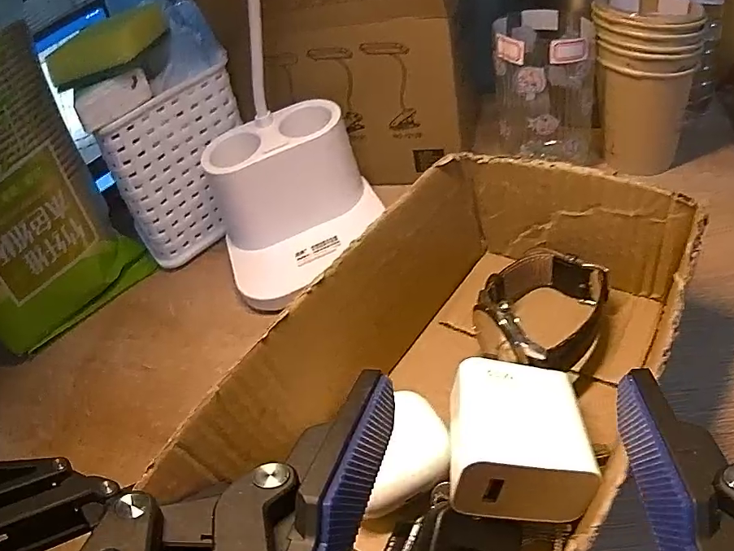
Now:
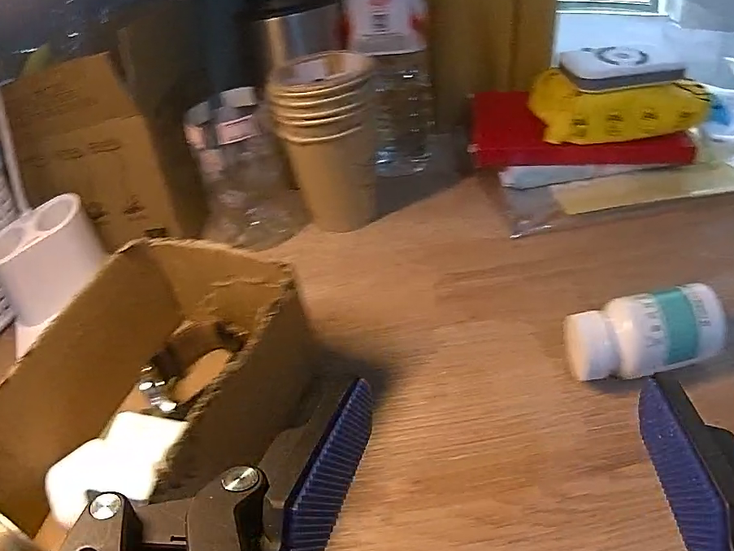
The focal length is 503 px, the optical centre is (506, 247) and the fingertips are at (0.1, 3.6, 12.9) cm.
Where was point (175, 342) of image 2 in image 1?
[505, 276]
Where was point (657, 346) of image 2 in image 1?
out of view
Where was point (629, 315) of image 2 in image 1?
out of view
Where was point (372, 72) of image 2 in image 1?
[705, 18]
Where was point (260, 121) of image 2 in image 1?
[588, 46]
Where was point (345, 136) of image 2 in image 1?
[681, 76]
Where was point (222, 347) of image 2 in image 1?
[548, 285]
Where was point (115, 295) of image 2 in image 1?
[430, 216]
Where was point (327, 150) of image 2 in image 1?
[661, 87]
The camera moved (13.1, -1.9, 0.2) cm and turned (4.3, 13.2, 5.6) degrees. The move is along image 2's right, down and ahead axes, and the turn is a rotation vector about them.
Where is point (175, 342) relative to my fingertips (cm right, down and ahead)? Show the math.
Match in image 1: (505, 276)
Lens distortion: too large to triangulate
Depth ≈ 23.4 cm
Right of the camera ≈ -18.6 cm
Down from the camera ≈ 5.3 cm
Offset = (right, down, depth) − fingertips = (-18.6, 5.3, 23.4) − (0.1, 3.6, 12.9) = (-18.7, 1.7, 10.5) cm
Would the fingertips close on that exact spot? no
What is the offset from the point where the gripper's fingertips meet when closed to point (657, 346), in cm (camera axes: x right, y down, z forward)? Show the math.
Match in image 1: out of view, so can't triangulate
Depth ≈ 23.2 cm
Right of the camera ≈ 7.3 cm
Down from the camera ≈ 4.8 cm
Offset = (right, down, depth) − fingertips = (7.3, 4.8, 23.2) − (0.1, 3.6, 12.9) = (7.2, 1.2, 10.3) cm
Would the fingertips close on that exact spot? no
